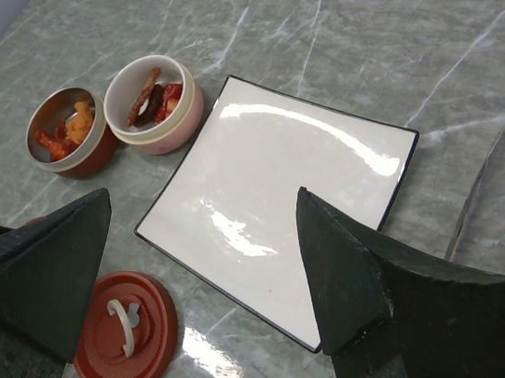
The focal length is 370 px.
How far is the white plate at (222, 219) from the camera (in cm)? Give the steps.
Physical span ≈ 21.1 cm
Edges: (225, 292), (321, 106)
Span in pixels = sqrt((321 - 225)^2 + (292 - 106)^2) = 209 px
Distance = focal length * physical span / span in pixels = 370 * 21.1 / 209 = 37.4 cm
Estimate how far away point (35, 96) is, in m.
0.588
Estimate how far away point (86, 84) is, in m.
0.557
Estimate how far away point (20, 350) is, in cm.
8.3
